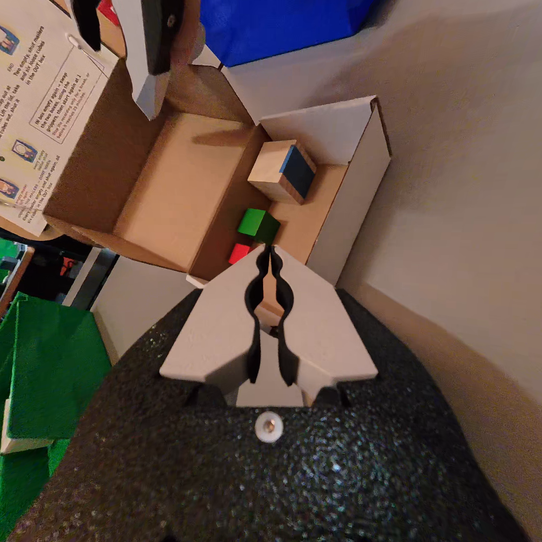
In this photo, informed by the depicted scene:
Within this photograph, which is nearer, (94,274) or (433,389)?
(433,389)

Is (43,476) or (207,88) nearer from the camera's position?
(207,88)

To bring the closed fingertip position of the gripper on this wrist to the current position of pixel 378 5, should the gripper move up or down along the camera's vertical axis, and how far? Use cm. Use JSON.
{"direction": "up", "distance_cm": 25.8}

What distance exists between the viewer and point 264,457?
0.149 feet

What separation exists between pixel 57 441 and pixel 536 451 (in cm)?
53.8

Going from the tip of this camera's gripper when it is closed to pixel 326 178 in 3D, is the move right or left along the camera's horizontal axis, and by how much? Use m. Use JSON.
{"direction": "right", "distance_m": 0.050}

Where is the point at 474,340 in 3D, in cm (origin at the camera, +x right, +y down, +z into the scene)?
(10.7, 3.7, 11.9)

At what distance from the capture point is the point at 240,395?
7.54 inches

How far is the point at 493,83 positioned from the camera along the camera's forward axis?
0.493 ft

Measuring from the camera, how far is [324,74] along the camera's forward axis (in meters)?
0.25

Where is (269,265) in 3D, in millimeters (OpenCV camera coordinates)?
(-1, -5, 206)

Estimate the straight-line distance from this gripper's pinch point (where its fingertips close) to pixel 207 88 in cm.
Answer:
15.0

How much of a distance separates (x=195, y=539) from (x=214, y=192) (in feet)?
0.67

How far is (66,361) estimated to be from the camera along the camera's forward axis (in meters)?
0.29

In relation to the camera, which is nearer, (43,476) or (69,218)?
(69,218)

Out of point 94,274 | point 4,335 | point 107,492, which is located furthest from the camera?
point 94,274

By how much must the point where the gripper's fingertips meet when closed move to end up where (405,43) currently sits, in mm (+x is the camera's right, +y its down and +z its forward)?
(118, -185, 47)

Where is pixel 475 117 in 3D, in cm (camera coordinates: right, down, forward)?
(13.5, -10.1, 15.0)

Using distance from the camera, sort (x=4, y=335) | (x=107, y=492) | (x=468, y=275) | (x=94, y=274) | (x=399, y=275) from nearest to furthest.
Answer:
(x=107, y=492)
(x=468, y=275)
(x=399, y=275)
(x=4, y=335)
(x=94, y=274)

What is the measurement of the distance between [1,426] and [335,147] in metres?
0.61

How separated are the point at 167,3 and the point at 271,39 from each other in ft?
0.86

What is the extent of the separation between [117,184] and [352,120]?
21.8cm

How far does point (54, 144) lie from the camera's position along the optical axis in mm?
333

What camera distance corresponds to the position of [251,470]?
0.04 m

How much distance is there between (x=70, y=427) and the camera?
0.22 m

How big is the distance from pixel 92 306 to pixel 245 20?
0.52 metres

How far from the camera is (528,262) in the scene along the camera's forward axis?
0.382 ft
